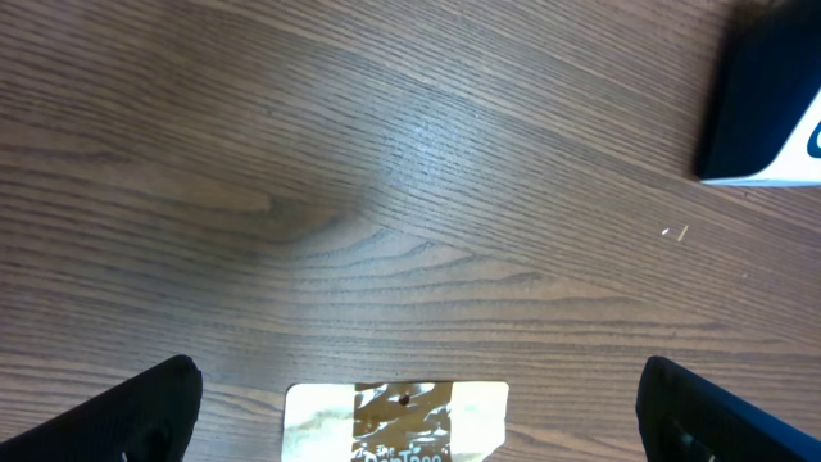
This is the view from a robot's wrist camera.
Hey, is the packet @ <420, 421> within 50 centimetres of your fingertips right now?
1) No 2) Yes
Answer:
2)
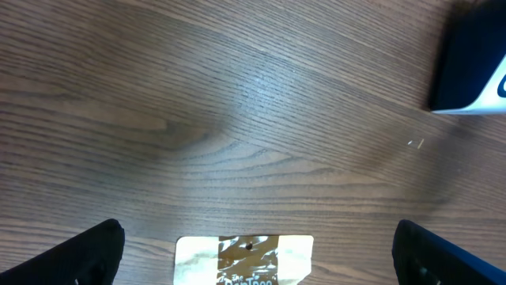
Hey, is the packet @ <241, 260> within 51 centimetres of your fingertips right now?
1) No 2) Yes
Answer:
2)
